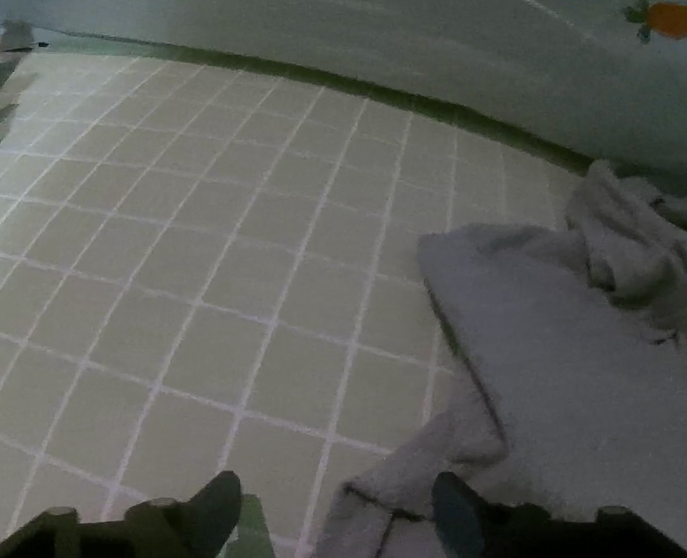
The camera is separated from the green checked sheet at <188, 292> by 213 mm.
The camera is separated from the pale quilt at <338, 22> by 315 mm.
The camera is separated from the grey hoodie at <620, 392> by 202 mm.
